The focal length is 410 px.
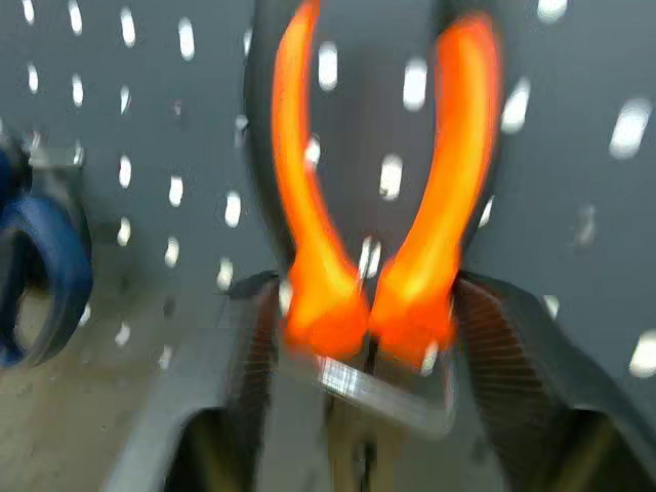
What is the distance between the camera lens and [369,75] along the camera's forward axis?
10.3 cm

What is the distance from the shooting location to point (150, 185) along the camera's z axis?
0.130m

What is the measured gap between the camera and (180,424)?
0.056 m

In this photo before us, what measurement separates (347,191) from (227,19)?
0.189 ft

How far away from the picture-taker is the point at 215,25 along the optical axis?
0.112m

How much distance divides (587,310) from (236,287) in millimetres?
83

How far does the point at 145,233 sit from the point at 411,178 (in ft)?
0.291

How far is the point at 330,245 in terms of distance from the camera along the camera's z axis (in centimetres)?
9.2

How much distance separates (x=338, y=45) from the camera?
105mm

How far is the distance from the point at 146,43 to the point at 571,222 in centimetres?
12.8

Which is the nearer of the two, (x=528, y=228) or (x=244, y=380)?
(x=244, y=380)

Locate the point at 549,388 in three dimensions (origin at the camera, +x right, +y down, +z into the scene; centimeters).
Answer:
(3.4, 2.2, 6.1)

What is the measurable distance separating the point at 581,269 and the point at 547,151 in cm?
2.9

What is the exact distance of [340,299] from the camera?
88 mm

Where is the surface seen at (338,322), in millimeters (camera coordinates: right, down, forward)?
(3, 17, 90)

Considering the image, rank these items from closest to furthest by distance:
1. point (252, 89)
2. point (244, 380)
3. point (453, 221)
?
point (244, 380)
point (453, 221)
point (252, 89)

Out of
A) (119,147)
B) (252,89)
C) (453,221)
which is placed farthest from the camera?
(119,147)

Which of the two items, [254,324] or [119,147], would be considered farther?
[119,147]

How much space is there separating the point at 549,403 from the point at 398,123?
7.1 cm

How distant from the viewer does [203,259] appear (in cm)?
12.8

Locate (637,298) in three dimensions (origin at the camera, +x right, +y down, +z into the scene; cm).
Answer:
(7.3, 1.2, 9.3)

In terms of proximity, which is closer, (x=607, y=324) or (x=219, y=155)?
(x=607, y=324)

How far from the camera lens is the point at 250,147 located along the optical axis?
0.114 meters
